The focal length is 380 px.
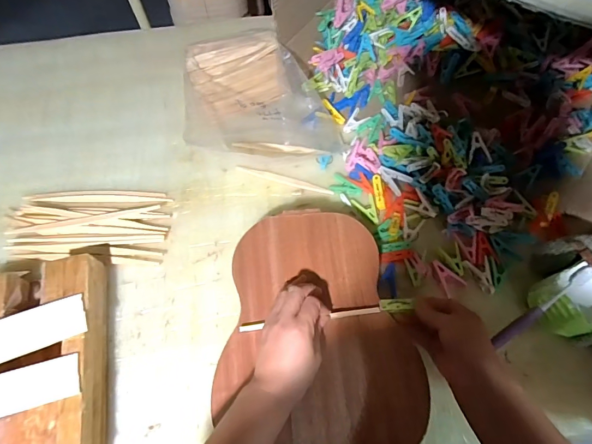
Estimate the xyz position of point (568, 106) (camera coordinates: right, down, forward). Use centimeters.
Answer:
(48.3, -20.5, 66.4)

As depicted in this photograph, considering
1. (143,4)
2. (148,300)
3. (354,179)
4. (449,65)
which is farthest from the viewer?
(143,4)

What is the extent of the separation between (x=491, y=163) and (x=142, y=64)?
712mm

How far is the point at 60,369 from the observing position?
0.642 meters

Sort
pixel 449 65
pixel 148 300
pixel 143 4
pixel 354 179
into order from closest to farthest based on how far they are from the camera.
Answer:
1. pixel 148 300
2. pixel 354 179
3. pixel 449 65
4. pixel 143 4

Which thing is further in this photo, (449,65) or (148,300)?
(449,65)

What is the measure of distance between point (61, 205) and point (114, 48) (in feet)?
1.328

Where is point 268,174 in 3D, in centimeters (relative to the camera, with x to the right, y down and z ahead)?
(-4.7, -8.1, 64.4)

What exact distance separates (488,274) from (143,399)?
50.6 centimetres

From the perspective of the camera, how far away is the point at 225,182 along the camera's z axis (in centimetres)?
64.5

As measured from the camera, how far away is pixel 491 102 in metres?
0.710

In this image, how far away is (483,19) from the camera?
72.5 centimetres

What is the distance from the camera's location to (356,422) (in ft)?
1.384

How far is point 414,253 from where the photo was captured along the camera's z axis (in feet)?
1.796

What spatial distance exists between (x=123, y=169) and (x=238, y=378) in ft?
1.350

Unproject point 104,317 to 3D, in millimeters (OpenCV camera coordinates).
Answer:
(-272, 135, 539)

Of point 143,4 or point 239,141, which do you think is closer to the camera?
point 239,141

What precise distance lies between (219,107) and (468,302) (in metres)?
0.524

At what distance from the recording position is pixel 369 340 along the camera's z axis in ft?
1.518

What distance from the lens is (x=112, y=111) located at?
729 millimetres

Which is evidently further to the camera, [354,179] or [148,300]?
[354,179]

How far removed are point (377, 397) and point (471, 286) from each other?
0.719 feet

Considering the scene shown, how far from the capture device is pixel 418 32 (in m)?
0.723
